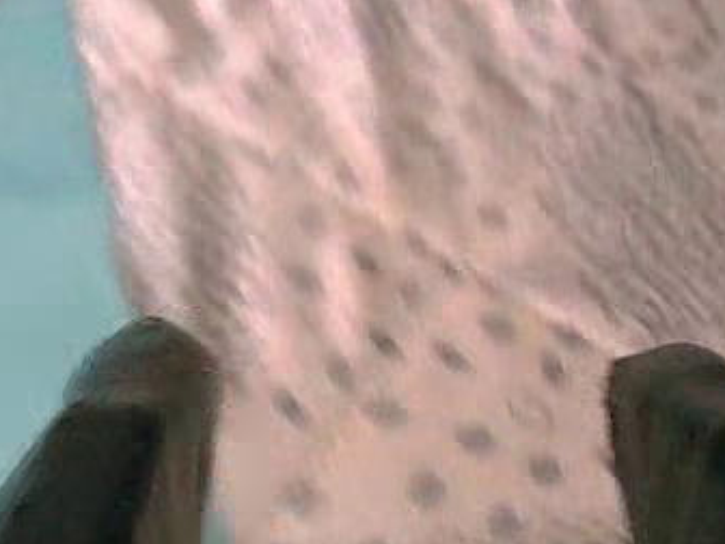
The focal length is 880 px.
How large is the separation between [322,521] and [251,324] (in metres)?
0.050

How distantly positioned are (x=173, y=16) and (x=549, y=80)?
11.6cm

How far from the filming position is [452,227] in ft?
0.781

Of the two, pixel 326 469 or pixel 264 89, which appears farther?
pixel 264 89

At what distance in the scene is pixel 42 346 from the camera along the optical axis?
0.187 meters

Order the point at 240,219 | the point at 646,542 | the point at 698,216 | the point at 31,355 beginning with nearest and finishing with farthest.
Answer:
1. the point at 646,542
2. the point at 31,355
3. the point at 240,219
4. the point at 698,216

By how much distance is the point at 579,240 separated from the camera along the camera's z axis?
24.5 centimetres

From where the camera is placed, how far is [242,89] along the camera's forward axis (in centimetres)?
25.1

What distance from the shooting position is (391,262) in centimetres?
22.7

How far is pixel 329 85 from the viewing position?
259mm

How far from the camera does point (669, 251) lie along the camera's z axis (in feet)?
0.822

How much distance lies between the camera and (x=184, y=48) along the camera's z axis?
10.02 inches

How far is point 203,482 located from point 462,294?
13.8 centimetres

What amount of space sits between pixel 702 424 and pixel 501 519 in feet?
0.413

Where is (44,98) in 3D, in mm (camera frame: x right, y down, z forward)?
(-81, -44, 227)

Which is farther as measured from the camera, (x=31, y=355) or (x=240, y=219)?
(x=240, y=219)

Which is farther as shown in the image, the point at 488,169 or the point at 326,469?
the point at 488,169

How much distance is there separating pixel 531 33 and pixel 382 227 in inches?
3.93

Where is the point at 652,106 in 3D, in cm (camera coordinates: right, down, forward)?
(9.1, -5.1, 28.3)

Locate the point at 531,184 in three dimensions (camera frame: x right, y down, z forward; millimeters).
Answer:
(48, -24, 253)

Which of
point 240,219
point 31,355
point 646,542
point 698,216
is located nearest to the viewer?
point 646,542

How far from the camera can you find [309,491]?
18.8cm

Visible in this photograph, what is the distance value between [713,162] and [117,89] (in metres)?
0.178
